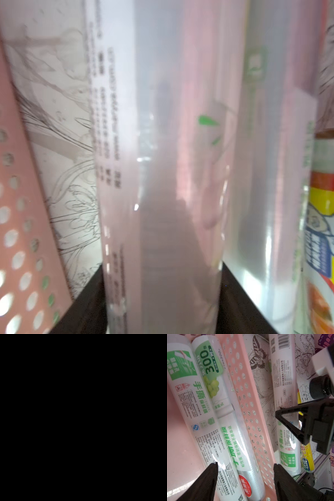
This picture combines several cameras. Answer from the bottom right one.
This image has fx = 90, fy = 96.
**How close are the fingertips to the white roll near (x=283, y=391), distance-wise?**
The gap is 6.5 in.

